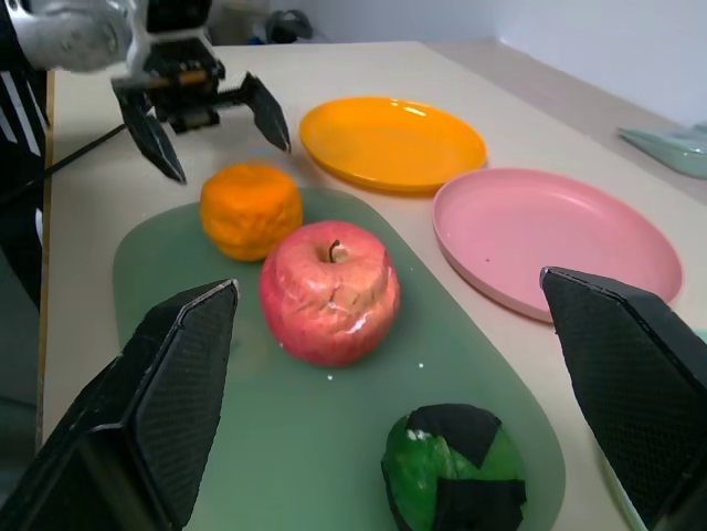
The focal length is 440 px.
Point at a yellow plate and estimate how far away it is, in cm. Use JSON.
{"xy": [391, 144], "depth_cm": 47.7}
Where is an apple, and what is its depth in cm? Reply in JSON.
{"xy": [329, 288], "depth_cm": 21.5}
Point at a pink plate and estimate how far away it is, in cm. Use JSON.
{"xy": [506, 224], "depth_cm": 38.2}
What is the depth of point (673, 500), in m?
0.062
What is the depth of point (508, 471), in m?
0.173
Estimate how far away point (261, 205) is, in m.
0.278
